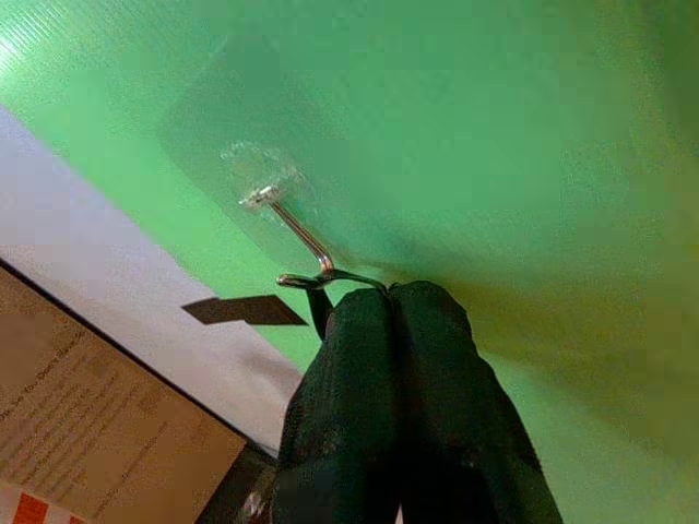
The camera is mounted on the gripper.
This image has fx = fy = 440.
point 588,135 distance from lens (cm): 5.8
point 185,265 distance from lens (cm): 17.3
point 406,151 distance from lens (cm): 7.5
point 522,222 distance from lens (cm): 7.3
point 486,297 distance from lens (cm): 9.1
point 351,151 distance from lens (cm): 8.0
